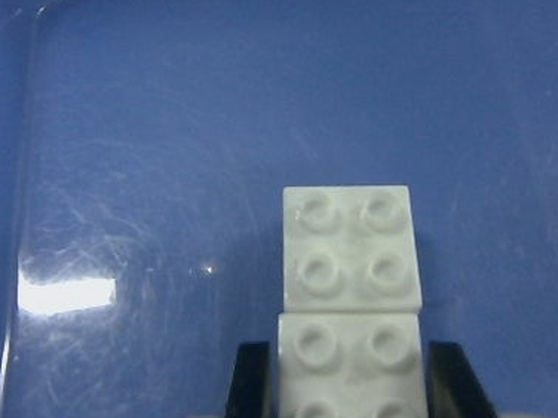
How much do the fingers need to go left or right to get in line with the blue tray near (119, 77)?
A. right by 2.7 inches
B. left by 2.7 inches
B.

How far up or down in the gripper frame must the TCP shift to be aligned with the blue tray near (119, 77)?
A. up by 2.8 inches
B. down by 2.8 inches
A.

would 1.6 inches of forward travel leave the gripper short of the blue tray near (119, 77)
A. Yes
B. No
A.

